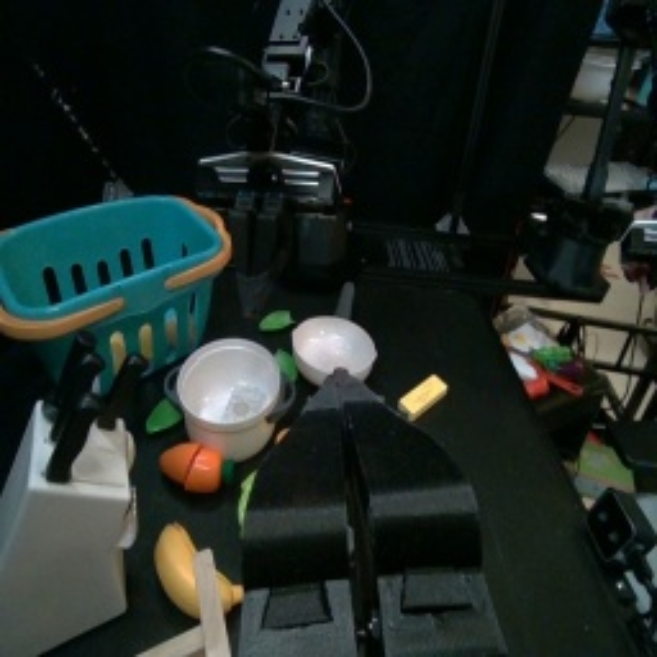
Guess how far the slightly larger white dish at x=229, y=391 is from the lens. ~48.1 cm
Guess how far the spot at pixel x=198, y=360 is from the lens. ~46.0 cm
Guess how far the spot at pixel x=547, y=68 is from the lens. ~80.3 cm
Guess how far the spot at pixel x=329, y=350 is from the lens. ~57.5 cm
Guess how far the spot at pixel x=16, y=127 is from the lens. ~58.1 cm
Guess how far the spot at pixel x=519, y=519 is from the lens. ~42.9 cm
